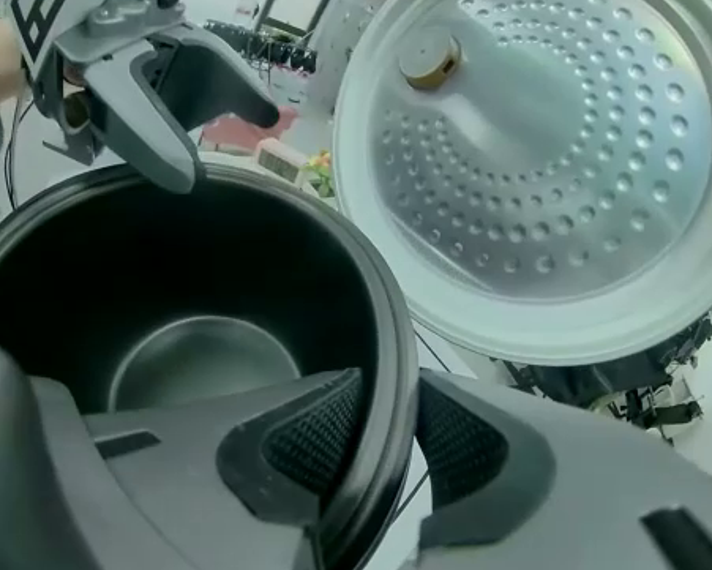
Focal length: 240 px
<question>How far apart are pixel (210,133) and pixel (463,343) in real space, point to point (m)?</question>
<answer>1.922 metres</answer>
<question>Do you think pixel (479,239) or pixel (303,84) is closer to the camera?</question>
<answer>pixel (479,239)</answer>
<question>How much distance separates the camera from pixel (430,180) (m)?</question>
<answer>0.132 metres</answer>
